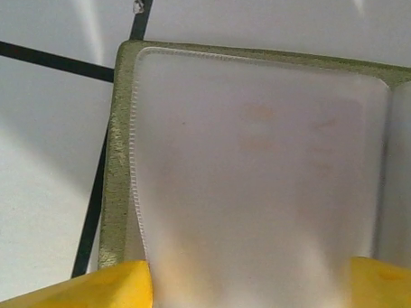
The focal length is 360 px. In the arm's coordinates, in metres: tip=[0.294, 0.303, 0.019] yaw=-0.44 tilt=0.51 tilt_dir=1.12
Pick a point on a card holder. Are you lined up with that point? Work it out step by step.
Card holder: pixel (255, 153)
Spot straight below the gripper: (243, 272)
Gap right in the picture: about 0.003 m
Gap up in the picture: about 0.033 m
Picture right, in the arm's axes = (cos(yaw), sin(yaw)) = (cos(-0.44), sin(-0.44)) = (0.905, -0.426)
Picture up, in the arm's axes = (-sin(yaw), cos(yaw)) = (0.426, 0.905)
Move = gap right * picture right + gap up * picture up = 0.003 * (0.905, -0.426) + 0.033 * (0.426, 0.905) = (0.017, 0.029) m
Goal = tip + move = (0.294, 0.303) + (0.017, 0.029) = (0.311, 0.332) m
Length of the move = sqrt(0.017^2 + 0.029^2) = 0.034 m
Lined up (within 0.02 m)? 0.034 >= 0.02, so no
